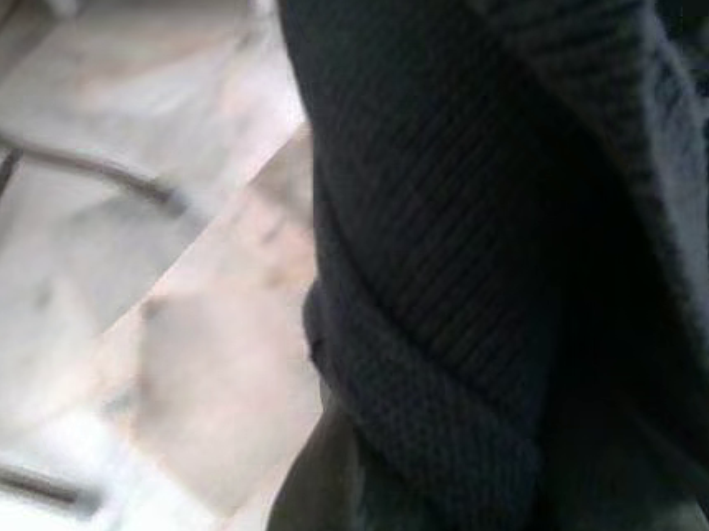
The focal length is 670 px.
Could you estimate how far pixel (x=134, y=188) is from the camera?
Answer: roughly 97.8 cm
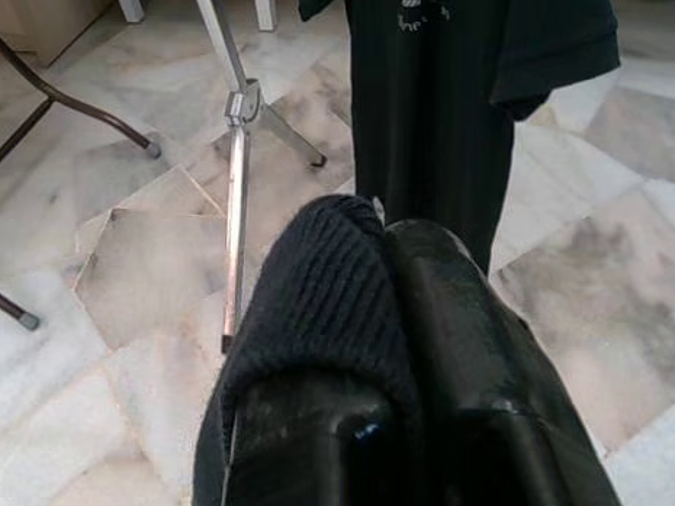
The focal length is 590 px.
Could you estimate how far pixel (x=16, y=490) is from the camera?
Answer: roughly 76.8 cm
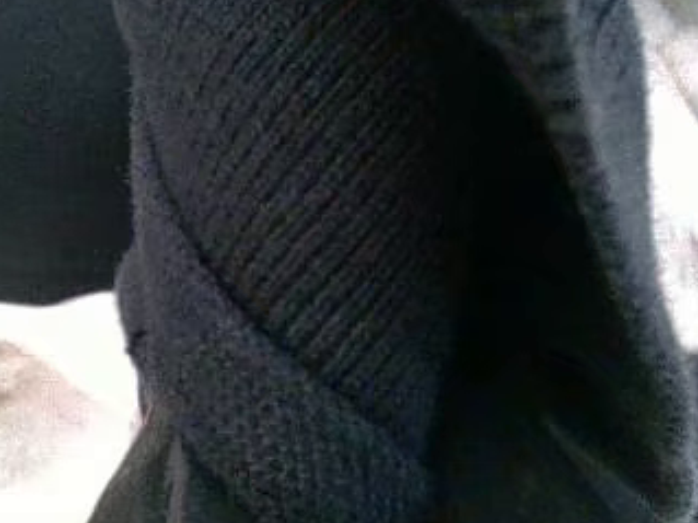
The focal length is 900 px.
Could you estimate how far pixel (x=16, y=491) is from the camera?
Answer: roughly 79.0 cm
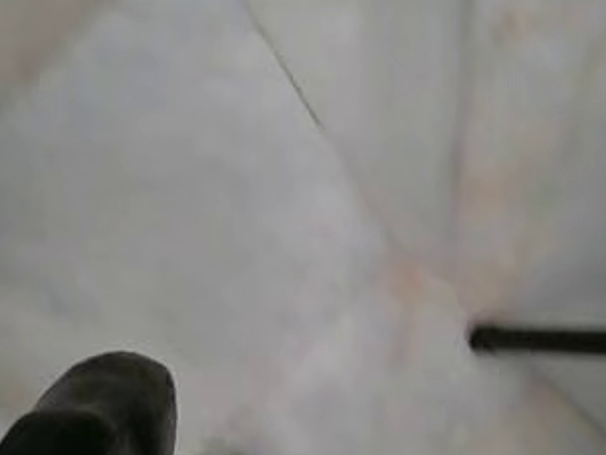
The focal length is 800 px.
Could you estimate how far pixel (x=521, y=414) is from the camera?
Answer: roughly 62.7 cm
